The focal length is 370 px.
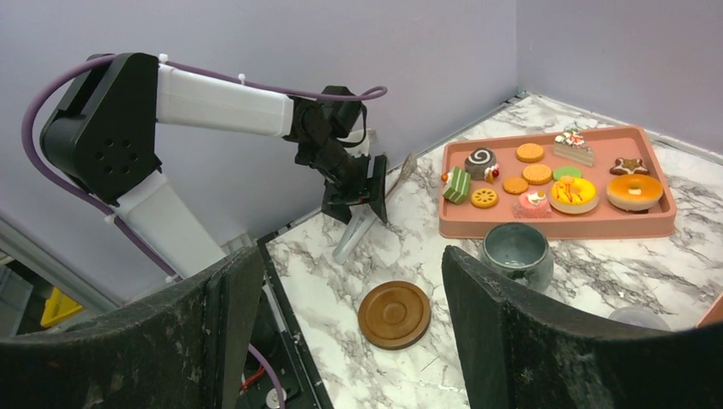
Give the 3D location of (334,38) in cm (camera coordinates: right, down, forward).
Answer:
(-5.2, -30.5, 66.9)

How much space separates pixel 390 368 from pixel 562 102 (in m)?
0.690

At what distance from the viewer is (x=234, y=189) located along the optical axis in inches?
28.90

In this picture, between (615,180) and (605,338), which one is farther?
(615,180)

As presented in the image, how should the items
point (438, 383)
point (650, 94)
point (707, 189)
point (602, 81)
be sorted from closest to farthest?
point (438, 383) → point (707, 189) → point (650, 94) → point (602, 81)

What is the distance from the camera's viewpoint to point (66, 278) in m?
0.641

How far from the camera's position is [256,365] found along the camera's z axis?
547mm

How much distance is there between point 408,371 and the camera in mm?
490

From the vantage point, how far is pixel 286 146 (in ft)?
2.417

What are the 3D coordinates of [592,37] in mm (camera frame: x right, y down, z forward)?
(432, -320, 690)

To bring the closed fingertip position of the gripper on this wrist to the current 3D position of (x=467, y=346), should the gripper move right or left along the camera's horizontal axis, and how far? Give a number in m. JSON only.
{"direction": "right", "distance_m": 0.037}

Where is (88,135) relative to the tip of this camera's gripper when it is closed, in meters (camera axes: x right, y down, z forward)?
(-0.218, -0.077, 0.147)

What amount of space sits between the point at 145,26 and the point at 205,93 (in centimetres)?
27.8

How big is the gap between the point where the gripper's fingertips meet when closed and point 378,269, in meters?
0.488

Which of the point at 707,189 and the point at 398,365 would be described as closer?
the point at 398,365

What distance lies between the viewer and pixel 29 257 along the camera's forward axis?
1.957 ft

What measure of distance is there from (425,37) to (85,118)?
25.00 inches

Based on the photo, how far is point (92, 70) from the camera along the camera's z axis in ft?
1.028

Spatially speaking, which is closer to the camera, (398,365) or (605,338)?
(605,338)

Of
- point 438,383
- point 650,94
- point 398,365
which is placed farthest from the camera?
point 650,94

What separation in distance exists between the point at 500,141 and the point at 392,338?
44.3 cm

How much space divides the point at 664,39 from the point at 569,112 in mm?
215

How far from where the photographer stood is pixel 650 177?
0.546 m

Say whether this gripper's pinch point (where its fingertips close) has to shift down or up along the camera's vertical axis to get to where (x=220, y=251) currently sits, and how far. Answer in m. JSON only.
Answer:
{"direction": "down", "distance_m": 0.033}

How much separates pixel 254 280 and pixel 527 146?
0.676 m

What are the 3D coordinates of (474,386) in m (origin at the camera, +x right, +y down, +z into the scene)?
(0.032, 0.051, 0.105)

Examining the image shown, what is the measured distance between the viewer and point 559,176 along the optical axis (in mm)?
620
